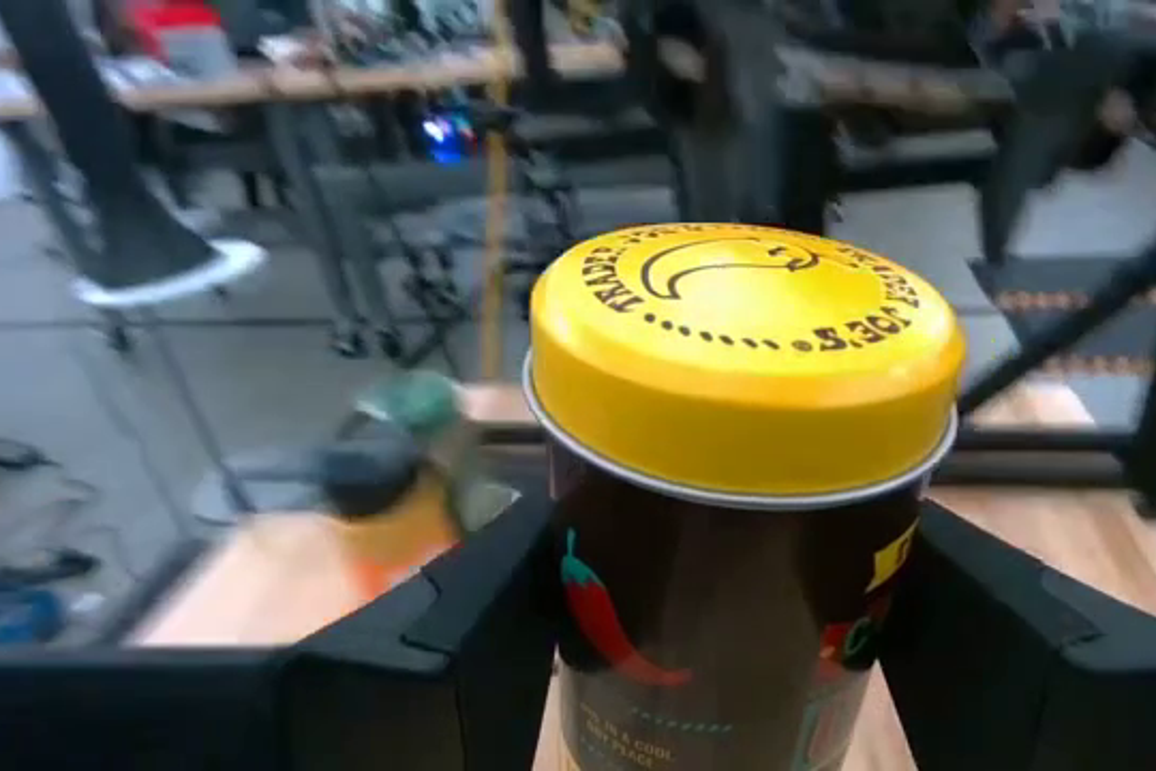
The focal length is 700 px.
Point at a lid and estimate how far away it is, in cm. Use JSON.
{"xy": [746, 352], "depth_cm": 6.1}
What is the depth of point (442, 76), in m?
2.114
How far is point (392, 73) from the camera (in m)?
2.141
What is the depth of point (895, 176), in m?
0.960
